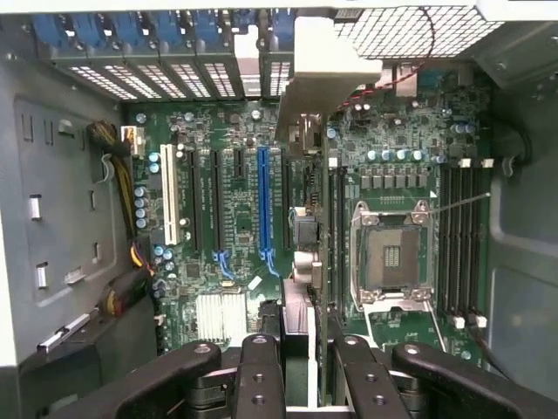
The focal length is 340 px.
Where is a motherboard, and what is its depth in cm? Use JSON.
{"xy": [234, 219], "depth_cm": 31.1}
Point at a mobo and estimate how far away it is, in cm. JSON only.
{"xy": [384, 148], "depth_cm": 30.8}
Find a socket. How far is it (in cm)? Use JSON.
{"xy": [393, 257], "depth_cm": 31.7}
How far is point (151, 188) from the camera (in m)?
0.302
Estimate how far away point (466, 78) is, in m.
0.281
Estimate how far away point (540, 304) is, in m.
0.260
